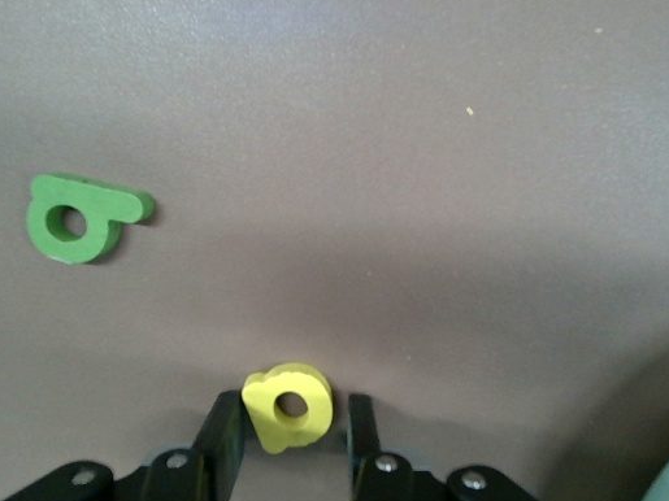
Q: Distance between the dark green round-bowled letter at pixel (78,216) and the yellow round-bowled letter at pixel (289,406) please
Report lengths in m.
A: That's roughly 0.086 meters.
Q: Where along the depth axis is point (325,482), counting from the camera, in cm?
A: I'd estimate 16.3 centimeters.
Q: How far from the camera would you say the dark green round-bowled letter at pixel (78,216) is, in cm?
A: Around 14.8 centimeters.
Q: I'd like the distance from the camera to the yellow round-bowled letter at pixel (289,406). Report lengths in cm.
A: Roughly 15.6 centimeters from the viewpoint.
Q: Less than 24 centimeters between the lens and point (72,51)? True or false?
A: True.
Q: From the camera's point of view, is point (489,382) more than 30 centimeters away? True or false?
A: False.
